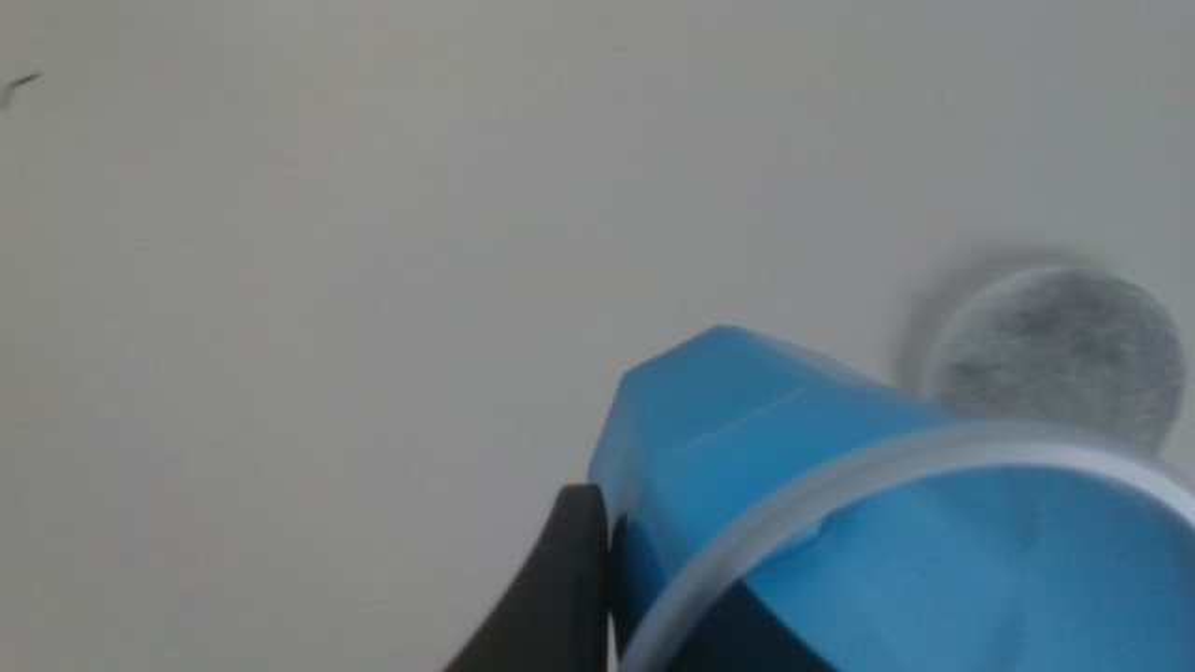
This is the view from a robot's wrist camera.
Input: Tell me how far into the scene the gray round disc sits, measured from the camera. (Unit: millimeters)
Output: 289 millimetres
